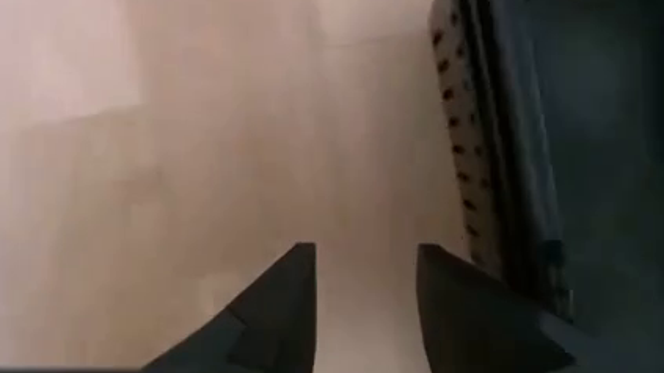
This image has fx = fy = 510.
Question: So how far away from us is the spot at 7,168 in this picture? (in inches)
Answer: 4.9 in

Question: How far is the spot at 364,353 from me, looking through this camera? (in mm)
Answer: 138 mm

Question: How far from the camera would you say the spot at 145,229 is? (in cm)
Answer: 12.9 cm

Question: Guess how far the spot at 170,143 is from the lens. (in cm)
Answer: 13.0 cm

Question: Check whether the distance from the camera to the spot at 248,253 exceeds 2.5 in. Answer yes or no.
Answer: Yes

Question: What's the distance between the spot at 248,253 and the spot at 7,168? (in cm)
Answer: 6.5 cm

